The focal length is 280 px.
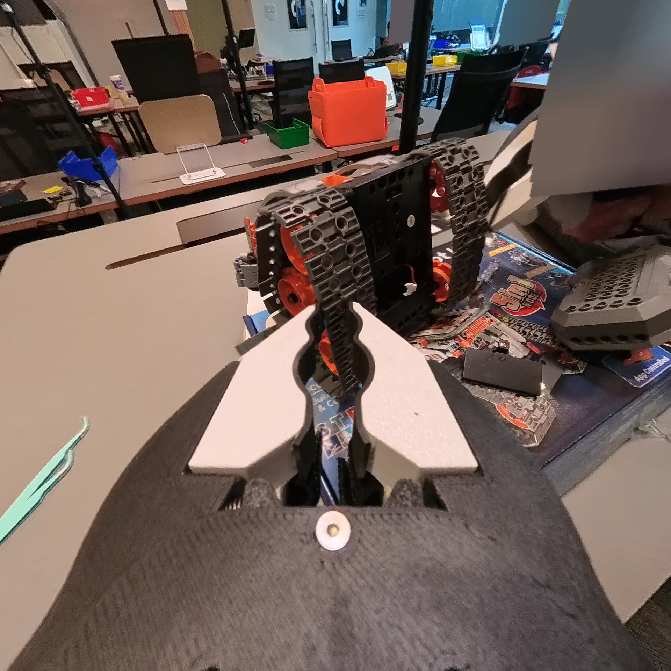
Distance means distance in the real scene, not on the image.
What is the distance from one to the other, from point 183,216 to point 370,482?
1.965ft

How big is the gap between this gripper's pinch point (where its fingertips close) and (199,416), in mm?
93

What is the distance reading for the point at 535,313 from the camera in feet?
0.815

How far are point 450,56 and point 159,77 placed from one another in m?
4.885

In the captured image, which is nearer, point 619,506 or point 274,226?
point 274,226

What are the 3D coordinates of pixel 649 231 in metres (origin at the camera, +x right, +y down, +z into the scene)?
(0.323, -0.106, 0.289)

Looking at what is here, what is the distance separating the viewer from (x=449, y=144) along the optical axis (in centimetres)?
18.3

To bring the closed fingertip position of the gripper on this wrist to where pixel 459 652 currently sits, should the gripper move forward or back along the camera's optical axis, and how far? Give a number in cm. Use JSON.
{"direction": "back", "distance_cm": 11.4}

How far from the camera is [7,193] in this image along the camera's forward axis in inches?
54.08

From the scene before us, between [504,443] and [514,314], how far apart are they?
0.220 meters

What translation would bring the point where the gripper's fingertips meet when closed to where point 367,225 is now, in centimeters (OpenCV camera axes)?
(1.8, -4.8, 0.9)

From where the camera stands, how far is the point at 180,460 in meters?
0.064

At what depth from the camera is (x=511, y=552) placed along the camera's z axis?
0.047m

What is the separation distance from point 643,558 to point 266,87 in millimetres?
4302

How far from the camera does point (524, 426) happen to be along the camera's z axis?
183mm

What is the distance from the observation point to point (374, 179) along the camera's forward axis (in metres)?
0.153

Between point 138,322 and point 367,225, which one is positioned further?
point 138,322

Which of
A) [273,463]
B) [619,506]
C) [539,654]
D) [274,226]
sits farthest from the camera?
[619,506]

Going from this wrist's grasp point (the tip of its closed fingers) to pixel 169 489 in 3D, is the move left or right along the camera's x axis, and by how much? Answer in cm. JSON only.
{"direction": "left", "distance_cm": 3.5}

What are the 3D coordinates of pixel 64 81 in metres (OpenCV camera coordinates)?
(-3.623, -3.398, 3.768)

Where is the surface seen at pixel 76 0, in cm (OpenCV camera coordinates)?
(-427.5, -551.3, 463.8)

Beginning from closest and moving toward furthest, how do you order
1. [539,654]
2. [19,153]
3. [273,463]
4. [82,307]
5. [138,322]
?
[539,654] → [273,463] → [138,322] → [82,307] → [19,153]

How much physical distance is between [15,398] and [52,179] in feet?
6.997

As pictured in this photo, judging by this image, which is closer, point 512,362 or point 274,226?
point 274,226

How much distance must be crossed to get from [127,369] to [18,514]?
0.446 feet

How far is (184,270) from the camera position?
428mm

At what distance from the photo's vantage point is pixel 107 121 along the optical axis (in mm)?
3703
